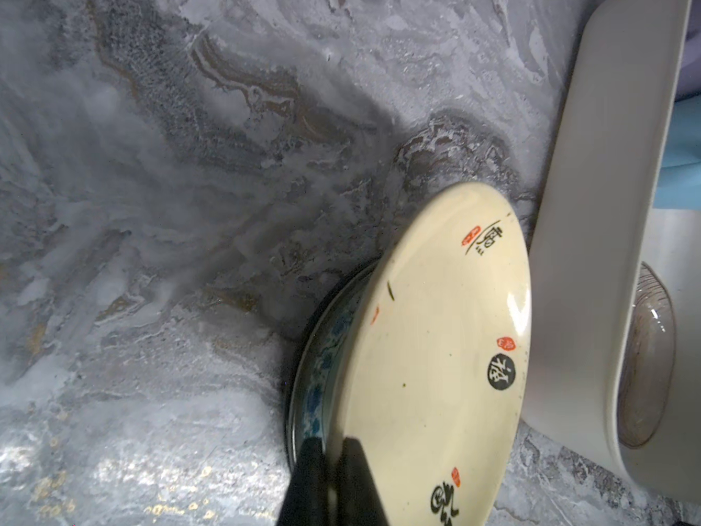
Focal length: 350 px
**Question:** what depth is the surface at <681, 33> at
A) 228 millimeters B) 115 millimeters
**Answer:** A)

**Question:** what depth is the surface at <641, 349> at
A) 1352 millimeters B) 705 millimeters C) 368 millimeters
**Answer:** C)

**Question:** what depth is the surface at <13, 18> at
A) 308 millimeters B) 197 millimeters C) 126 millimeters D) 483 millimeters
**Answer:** C)

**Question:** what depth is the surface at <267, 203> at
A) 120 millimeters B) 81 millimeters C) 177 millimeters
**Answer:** C)

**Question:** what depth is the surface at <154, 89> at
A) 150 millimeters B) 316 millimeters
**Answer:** A)

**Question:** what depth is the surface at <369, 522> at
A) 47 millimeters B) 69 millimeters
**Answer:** B)

